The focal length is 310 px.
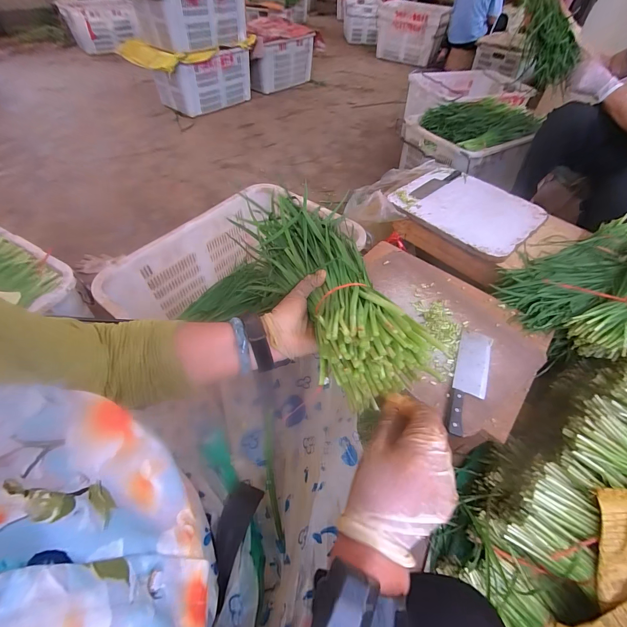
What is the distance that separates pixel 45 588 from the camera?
0.145 meters

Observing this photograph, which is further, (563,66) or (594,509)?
(563,66)

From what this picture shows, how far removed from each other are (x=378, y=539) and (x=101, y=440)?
0.707 feet

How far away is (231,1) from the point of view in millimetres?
1751

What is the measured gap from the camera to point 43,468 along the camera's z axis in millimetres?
181

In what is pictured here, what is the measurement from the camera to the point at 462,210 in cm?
107.3

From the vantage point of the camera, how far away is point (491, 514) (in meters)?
0.752

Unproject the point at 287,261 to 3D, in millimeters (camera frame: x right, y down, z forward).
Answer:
(-47, -92, 544)

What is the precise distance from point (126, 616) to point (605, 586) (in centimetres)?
84.4

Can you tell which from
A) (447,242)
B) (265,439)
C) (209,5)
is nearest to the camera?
(265,439)

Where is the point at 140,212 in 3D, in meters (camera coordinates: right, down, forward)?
(-0.827, -0.484, 1.469)

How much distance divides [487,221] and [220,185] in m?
1.250

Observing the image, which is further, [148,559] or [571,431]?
[571,431]

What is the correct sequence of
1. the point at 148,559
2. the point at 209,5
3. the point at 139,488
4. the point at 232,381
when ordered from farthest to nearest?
the point at 209,5 → the point at 232,381 → the point at 139,488 → the point at 148,559

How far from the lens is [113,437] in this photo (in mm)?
223

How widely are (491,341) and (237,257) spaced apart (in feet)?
2.850

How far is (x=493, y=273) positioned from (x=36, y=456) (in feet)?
3.481

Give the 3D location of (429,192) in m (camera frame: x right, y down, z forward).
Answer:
(0.429, -0.448, 1.136)

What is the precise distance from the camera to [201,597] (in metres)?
0.217

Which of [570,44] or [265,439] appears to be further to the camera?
[570,44]

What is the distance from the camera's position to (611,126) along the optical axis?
3.757 feet

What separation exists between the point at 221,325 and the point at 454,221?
923 millimetres

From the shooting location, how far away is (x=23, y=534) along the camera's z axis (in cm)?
15.3
